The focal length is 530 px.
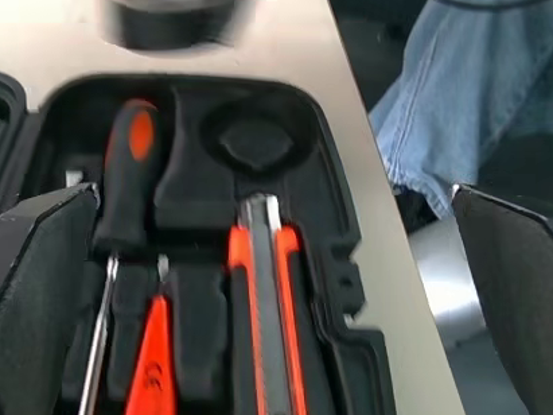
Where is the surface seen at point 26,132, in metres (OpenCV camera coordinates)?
(-0.114, -0.034, 0.233)

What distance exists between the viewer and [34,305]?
0.071m

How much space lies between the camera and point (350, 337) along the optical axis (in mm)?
189

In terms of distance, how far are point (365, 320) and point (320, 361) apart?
0.041 m

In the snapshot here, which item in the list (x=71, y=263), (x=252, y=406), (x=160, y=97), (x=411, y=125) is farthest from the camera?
(x=411, y=125)

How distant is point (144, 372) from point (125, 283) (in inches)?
1.36

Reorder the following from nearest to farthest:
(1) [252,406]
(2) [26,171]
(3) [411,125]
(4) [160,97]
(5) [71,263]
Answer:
(5) [71,263] < (1) [252,406] < (2) [26,171] < (4) [160,97] < (3) [411,125]

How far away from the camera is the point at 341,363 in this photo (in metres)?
0.187

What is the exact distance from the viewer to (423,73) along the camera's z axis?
0.796m

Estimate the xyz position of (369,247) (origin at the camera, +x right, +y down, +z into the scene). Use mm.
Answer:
(42, 18, 249)

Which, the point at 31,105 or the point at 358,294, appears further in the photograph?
the point at 31,105

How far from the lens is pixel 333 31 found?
0.366m

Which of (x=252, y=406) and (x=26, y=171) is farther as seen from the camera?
(x=26, y=171)

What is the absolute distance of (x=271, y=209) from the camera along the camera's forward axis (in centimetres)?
22.9

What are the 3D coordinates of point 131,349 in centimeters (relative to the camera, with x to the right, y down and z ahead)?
(-5.1, 4.9, 18.4)

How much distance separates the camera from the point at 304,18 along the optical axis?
37.2 cm

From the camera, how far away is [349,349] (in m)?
0.189

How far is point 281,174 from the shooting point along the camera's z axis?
24.8 cm

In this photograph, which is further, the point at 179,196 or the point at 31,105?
the point at 31,105

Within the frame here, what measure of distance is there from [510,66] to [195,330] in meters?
0.721

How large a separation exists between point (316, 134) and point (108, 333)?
0.432 ft

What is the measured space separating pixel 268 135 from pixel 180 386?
131mm

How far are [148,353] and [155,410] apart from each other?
0.019 m
